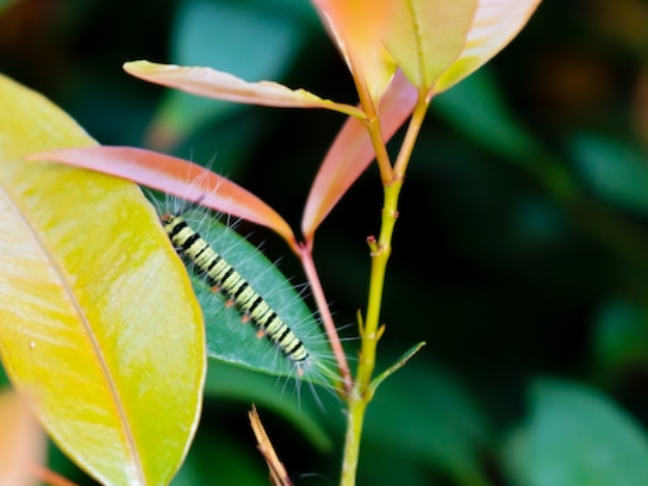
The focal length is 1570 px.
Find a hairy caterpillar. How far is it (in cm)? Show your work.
Position in the image: (248, 297)
Opposite edges: (161, 198), (317, 384)
Size in the image = √((317 - 161)² + (384 - 198)²) = 243 px
Real size ≈ 3.8 cm
Distance from the camera = focal length × real size / size in the image = 1570 × 3.8 / 243 = 24.6 cm
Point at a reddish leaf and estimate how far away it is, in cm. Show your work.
Position in the image: (233, 86)
Opposite edges: (123, 66), (361, 111)
Size in the image = √((361 - 123)² + (111 - 66)²) = 242 px
Real size ≈ 3.0 cm
Distance from the camera = focal length × real size / size in the image = 1570 × 3.0 / 242 = 19.5 cm
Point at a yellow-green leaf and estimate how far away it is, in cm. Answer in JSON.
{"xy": [53, 265], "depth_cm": 20.0}
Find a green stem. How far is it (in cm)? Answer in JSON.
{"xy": [371, 313], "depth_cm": 20.1}
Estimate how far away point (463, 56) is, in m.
0.198
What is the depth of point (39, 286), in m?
0.200
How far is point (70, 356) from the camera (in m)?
0.198
